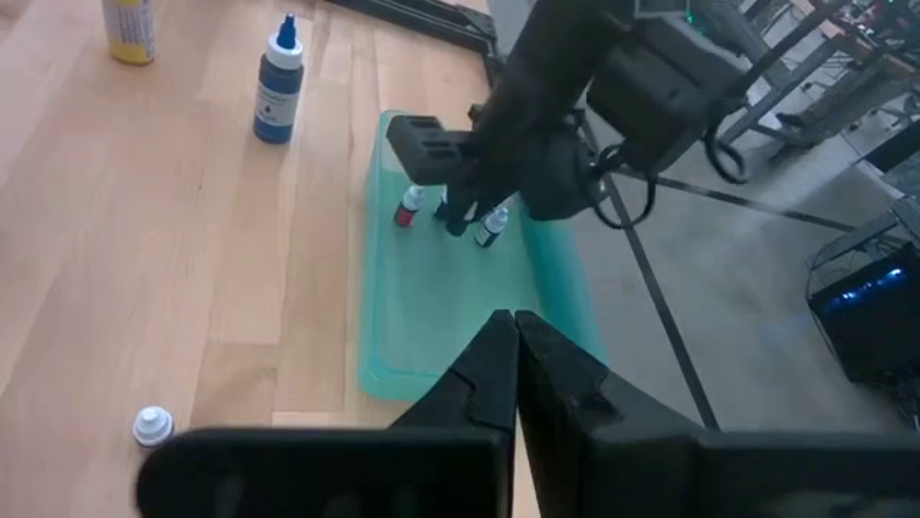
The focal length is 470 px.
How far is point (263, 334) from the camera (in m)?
0.33
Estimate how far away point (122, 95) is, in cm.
39.5
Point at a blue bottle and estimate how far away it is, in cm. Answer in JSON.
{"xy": [282, 58], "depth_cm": 37.1}
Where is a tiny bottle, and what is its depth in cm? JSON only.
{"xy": [493, 225], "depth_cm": 45.1}
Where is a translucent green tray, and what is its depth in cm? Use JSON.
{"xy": [439, 281], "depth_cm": 42.3}
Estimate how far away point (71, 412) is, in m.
0.26
